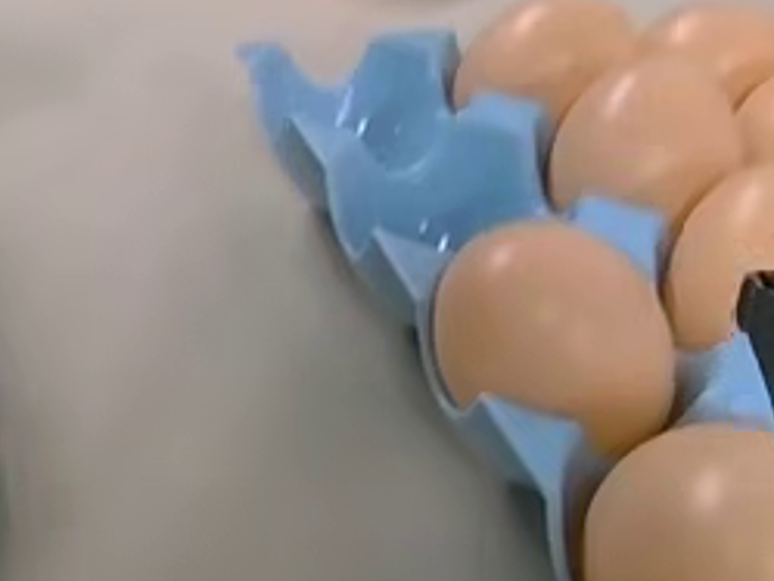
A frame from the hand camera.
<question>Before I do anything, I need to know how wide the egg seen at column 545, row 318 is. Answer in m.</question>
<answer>Just about 0.044 meters.</answer>
